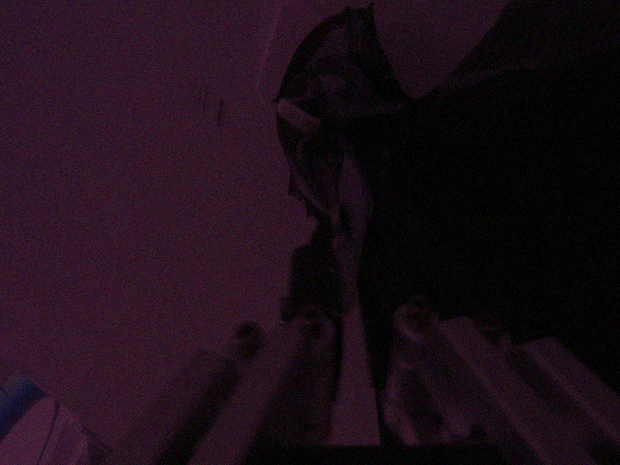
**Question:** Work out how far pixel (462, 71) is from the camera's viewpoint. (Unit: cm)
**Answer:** about 12.4cm

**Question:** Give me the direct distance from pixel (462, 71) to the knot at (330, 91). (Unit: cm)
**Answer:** about 5.4cm

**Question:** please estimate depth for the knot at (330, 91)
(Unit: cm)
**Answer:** about 14.0cm

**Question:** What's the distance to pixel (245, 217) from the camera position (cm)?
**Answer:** about 24.9cm

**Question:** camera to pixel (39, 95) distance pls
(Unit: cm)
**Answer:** about 27.1cm

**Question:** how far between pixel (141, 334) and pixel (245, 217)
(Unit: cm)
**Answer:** about 24.5cm

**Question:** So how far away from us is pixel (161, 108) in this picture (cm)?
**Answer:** about 23.1cm

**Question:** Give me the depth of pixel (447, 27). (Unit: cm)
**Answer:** about 14.8cm

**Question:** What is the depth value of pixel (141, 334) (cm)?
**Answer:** about 40.0cm

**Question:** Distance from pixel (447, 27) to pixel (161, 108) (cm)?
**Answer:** about 19.3cm

